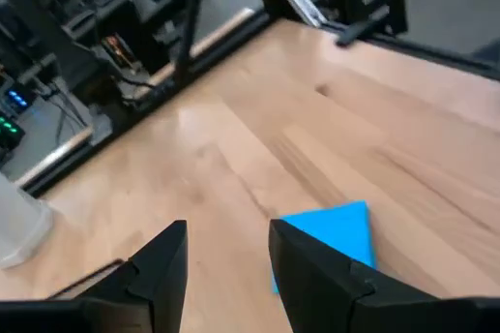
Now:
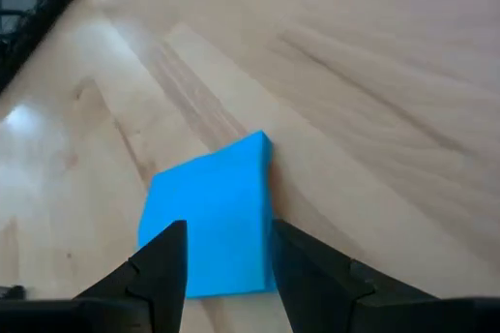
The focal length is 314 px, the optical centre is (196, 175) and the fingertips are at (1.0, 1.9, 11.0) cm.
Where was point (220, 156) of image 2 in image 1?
[332, 211]
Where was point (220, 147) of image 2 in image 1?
[331, 206]
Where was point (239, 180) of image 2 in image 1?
[351, 227]
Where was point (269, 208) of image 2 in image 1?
[373, 253]
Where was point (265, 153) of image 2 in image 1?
[367, 215]
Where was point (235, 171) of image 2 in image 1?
[347, 222]
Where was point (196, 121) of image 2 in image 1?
[310, 187]
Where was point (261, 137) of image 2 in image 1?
[364, 205]
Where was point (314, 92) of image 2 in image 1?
[398, 185]
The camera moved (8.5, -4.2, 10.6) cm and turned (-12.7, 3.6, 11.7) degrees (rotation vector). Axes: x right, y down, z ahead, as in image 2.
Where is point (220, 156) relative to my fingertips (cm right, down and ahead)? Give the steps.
In image 1: (332, 211)
Lens distortion: small
Without the rotation = (332, 211) rotated by (12.7, -3.6, -11.7) degrees = (308, 116)
Parallax in x = 308 - 220 = 88 px
Pixels from centre = 308 - 196 = 112 px
Depth = (focal length * move right - pixels from centre * move ahead) / parallax = (314 * 8.5 - 112 * 10.6) / 88 = (2669 - 1187.2) / 88 = 1481.8 / 88 = 16.8 cm
Right of the camera = (x - centre x) * depth / focal length = (220 - 196) * 16.8 / 314 = 1.3 cm
Down from the camera = (y - centre y) * depth / focal length = (156 - 175) * 16.8 / 314 = -1.0 cm
Offset = (right, down, depth) - fingertips = (1.3, -1.0, 16.8) - (1.0, 1.9, 11.0) = (0.3, -2.9, 5.8) cm
Between the fingers? no
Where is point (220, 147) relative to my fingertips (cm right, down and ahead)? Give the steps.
In image 1: (331, 206)
Lens distortion: small
Without the rotation = (331, 206) rotated by (12.7, -3.6, -11.7) degrees = (306, 111)
Parallax in x = 306 - 220 = 86 px
Pixels from centre = 306 - 196 = 110 px
Depth = (focal length * move right - pixels from centre * move ahead) / parallax = (314 * 8.5 - 110 * 10.6) / 86 = (2669 - 1166) / 86 = 1503 / 86 = 17.5 cm
Right of the camera = (x - centre x) * depth / focal length = (220 - 196) * 17.5 / 314 = 1.3 cm
Down from the camera = (y - centre y) * depth / focal length = (147 - 175) * 17.5 / 314 = -1.6 cm
Offset = (right, down, depth) - fingertips = (1.3, -1.6, 17.5) - (1.0, 1.9, 11.0) = (0.3, -3.5, 6.5) cm
Between the fingers? no
